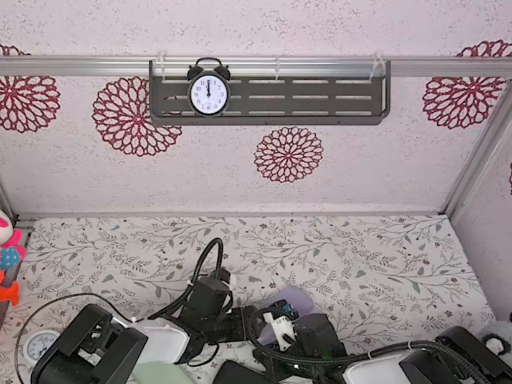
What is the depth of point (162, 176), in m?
1.188
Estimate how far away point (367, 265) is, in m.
1.143
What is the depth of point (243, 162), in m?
1.167
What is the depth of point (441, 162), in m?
1.165
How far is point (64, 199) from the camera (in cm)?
124.1
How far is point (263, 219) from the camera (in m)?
1.240
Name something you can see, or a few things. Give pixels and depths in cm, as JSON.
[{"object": "black alarm clock", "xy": [209, 95], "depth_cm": 92.0}]
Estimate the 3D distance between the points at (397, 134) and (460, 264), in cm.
35.4
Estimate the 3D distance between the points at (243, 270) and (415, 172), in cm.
51.2
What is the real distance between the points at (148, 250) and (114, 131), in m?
0.298
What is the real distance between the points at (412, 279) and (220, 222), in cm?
49.5
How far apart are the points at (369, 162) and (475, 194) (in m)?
0.290
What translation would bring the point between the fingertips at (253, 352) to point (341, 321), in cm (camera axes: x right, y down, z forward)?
20.3, -5.7, 6.4
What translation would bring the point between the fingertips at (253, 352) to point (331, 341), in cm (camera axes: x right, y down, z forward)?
11.4, -5.7, -19.0
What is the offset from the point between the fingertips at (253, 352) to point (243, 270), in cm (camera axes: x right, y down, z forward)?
-0.8, -16.8, 15.6
